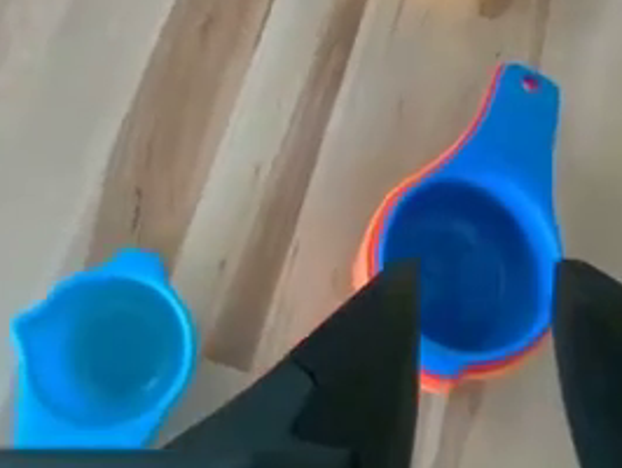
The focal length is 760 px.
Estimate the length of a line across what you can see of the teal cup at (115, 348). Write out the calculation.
Physical size ≈ 6.6 cm
Edges: (12, 348), (197, 348)
Size in pixels = 197 − 12 = 185 px
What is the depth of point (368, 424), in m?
0.06
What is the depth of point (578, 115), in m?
0.40
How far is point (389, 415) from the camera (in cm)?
7.2
